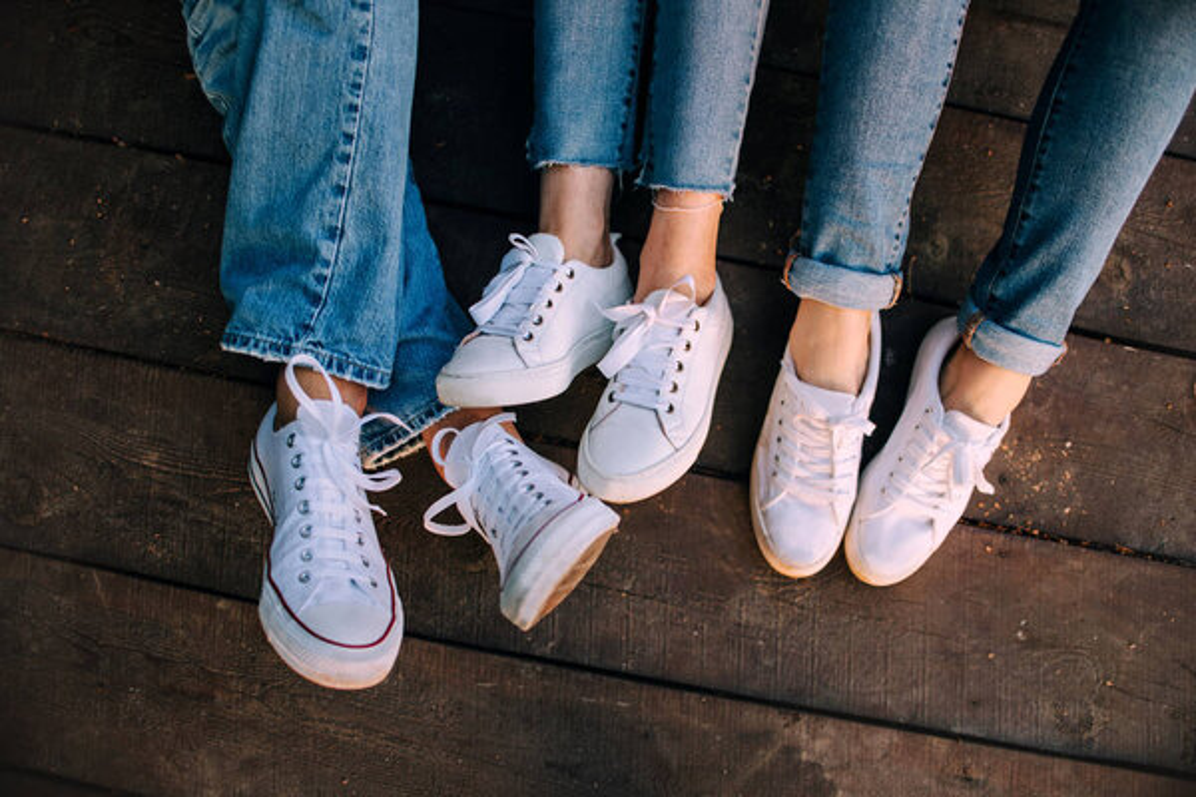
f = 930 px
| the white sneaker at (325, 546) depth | 59.4 cm |
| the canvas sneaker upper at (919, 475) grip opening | 9.0 cm |
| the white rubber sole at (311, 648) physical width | 8.4 cm |
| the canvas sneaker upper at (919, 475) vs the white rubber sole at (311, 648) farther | the canvas sneaker upper |
